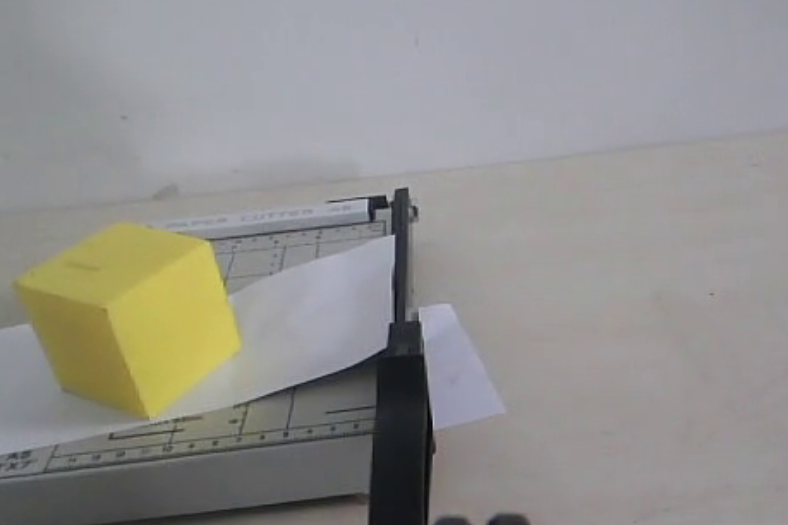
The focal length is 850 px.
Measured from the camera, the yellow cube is 0.359 metres away.
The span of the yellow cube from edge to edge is 0.087 metres.
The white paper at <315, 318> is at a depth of 0.435 metres.
